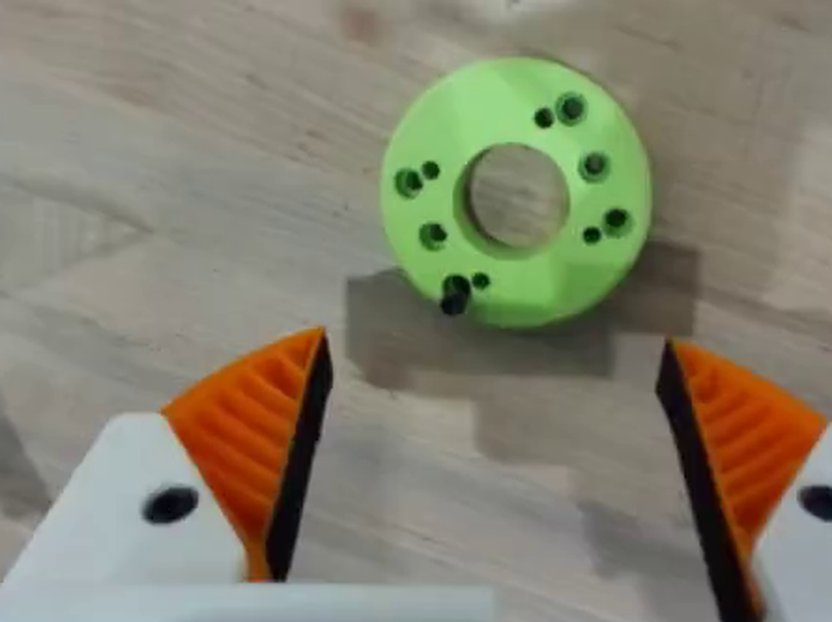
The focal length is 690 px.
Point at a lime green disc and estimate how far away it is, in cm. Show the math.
Location: (513, 101)
Edges: (516, 58), (516, 327)
Span in pixels = 327 - 58 = 269 px
Physical span ≈ 8.7 cm
Depth = focal length · physical span / span in pixels = 690 · 8.7 / 269 = 22.3 cm
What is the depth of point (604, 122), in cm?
21.3
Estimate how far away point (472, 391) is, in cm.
26.8
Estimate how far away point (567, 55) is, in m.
0.227
